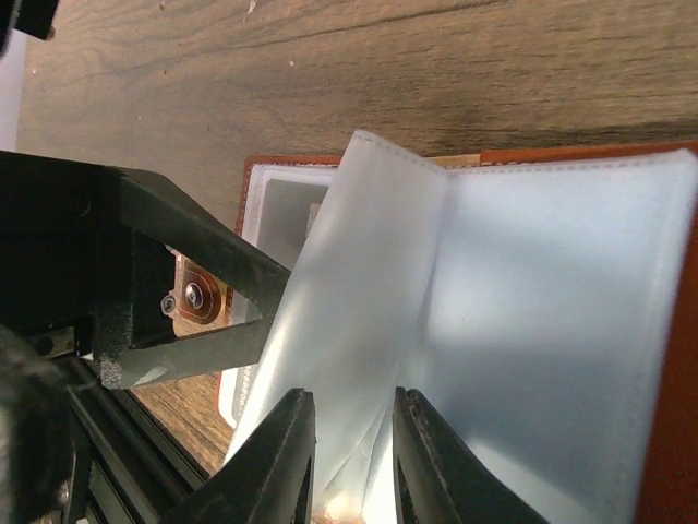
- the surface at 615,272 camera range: 7.0 centimeters
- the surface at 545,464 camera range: 7.6 centimeters
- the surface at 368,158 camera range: 8.7 centimeters
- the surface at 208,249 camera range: 10.9 centimeters
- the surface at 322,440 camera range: 9.6 centimeters
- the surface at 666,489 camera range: 6.8 centimeters
